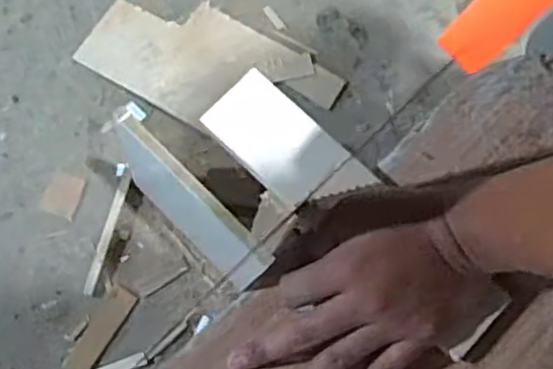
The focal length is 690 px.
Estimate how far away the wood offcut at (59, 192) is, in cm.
125.0
